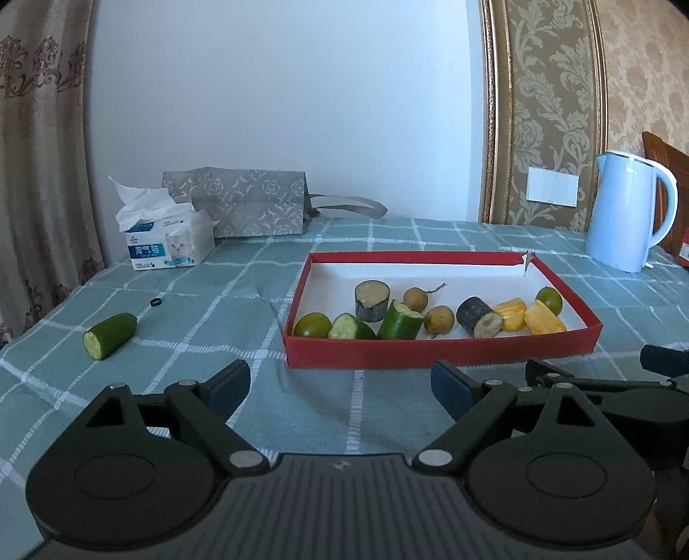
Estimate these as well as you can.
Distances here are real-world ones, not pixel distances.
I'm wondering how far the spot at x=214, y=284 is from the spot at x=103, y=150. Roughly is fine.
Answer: Around 88 cm.
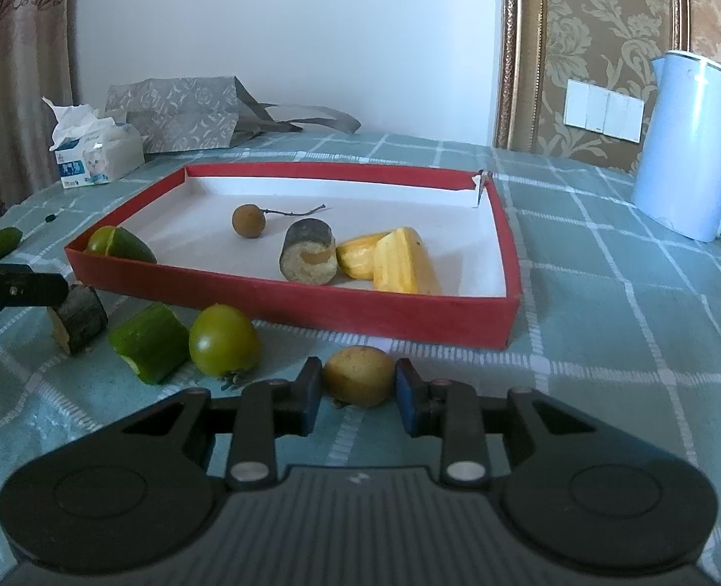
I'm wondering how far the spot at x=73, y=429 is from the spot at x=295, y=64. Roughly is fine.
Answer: Around 80 cm.
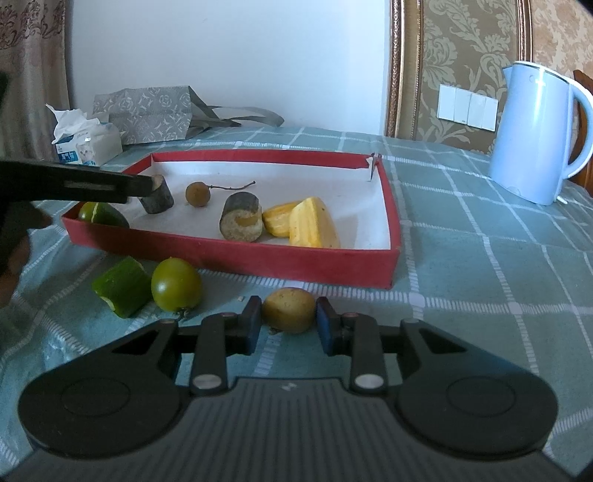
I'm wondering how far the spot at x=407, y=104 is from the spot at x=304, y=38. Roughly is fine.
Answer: Around 33 cm.
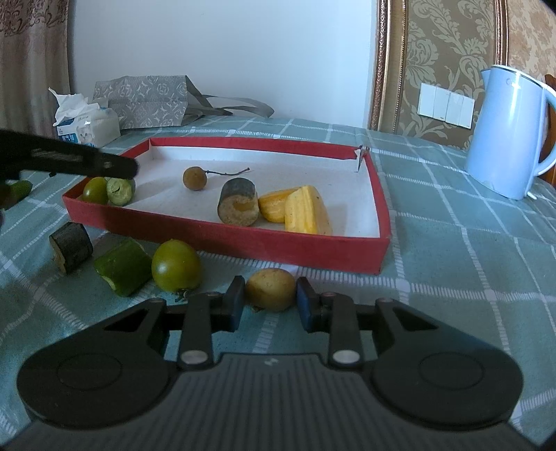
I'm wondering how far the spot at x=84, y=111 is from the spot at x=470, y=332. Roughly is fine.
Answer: Around 68 cm.
